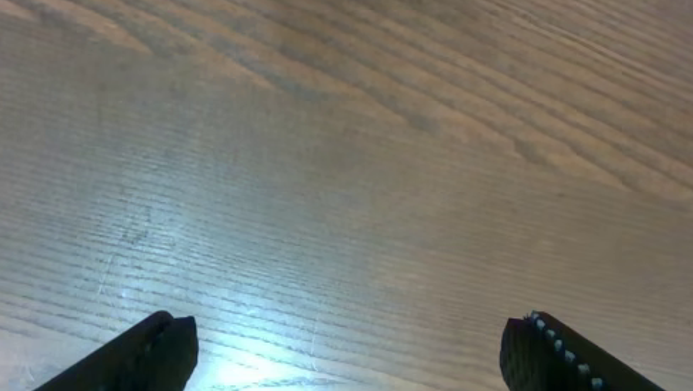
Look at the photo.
Estimate how far the spot at pixel [409, 381] lies from the spot at pixel [463, 182] in the physical scene. Report lengths in cm. No need to be exact.
Answer: 15 centimeters
What's the range from the camera to the spot at pixel [463, 182]? Report lengths in cm. No need to be exact.
Answer: 32 centimeters
what depth is the spot at pixel [371, 289] at
Report lengths in cm. No need to be exact.
Answer: 32 centimeters
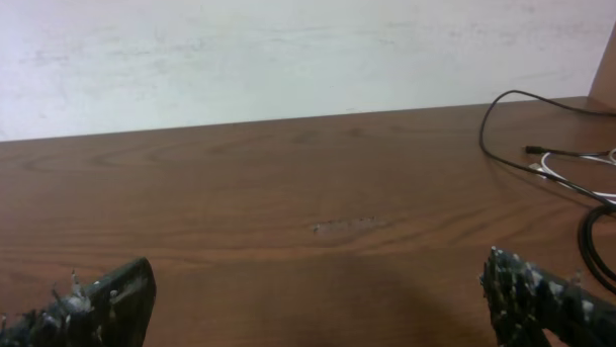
Estimate how far the spot at pixel [482, 250] lies from the spot at pixel [289, 243] in the physical scene. Report lengths in cm. No need to be exact.
Answer: 19 centimeters
What's the range from the camera to the spot at pixel [482, 250]? Report lengths in cm. No need to be exact.
Answer: 32 centimeters
what depth is the spot at pixel [289, 243] at
Report lengths in cm. No need to be exact.
Answer: 35 centimeters
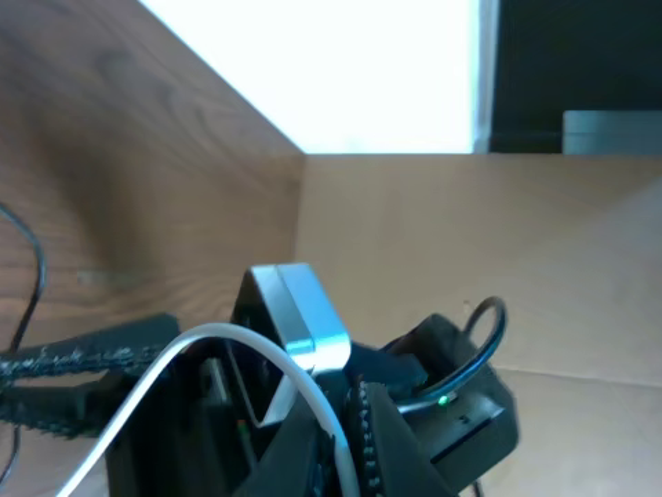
Estimate how far the spot at pixel [619, 366] lies from the spot at pixel [539, 454] in the physical scene. Report lengths in cm. No need to be exact.
Answer: 21 centimeters
What's the range from the camera to the spot at pixel [88, 40]? Report lengths in cm. No need to be exact.
Answer: 44 centimeters
what depth is the spot at pixel [144, 456] at
Report lengths in cm. No need to be exact.
Answer: 18 centimeters
